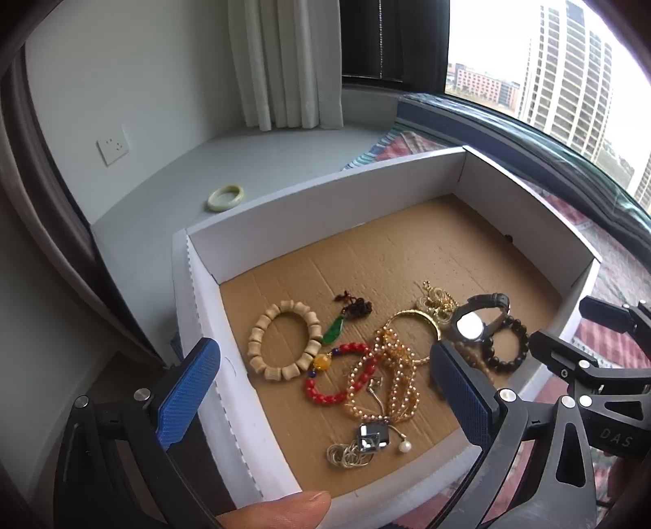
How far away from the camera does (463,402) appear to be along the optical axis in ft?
0.24

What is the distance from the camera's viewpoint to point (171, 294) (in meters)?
0.33

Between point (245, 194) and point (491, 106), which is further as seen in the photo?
point (491, 106)

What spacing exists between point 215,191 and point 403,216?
38.9 cm

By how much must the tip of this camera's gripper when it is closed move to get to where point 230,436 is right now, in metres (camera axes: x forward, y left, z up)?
(-0.010, 0.056, -0.067)

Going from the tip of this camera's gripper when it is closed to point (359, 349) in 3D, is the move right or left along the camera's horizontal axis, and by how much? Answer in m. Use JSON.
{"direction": "right", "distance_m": 0.037}

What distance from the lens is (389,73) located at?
0.62 metres

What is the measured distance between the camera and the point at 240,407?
0.532 feet

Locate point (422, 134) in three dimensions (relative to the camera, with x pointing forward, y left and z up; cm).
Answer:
(57.7, -27.0, 37.0)

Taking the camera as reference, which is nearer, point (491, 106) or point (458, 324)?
point (458, 324)

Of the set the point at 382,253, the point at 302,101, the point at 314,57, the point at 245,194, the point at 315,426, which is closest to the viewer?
the point at 315,426

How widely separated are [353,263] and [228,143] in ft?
2.01

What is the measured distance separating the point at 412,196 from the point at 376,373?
0.927 feet

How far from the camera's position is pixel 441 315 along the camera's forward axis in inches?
10.56

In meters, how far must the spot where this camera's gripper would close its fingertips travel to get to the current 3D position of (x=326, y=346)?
0.14

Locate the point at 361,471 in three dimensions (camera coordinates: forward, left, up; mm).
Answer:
(175, -36, -185)

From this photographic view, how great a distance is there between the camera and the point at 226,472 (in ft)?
0.35

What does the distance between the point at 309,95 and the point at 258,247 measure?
1.798 ft

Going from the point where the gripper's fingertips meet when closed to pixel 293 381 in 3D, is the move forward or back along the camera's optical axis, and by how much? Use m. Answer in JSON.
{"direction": "forward", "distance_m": 0.106}

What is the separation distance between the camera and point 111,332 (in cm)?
58.6

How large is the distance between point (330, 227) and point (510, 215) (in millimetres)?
303

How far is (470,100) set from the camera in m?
0.55

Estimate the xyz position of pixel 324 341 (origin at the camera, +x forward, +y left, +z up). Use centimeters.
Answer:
(25.8, -0.2, -7.5)

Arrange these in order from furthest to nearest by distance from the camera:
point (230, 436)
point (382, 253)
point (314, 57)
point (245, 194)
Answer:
1. point (314, 57)
2. point (245, 194)
3. point (382, 253)
4. point (230, 436)

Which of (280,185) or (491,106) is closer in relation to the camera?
(280,185)

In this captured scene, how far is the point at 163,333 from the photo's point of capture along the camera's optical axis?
283 millimetres

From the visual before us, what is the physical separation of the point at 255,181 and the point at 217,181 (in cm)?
10.4
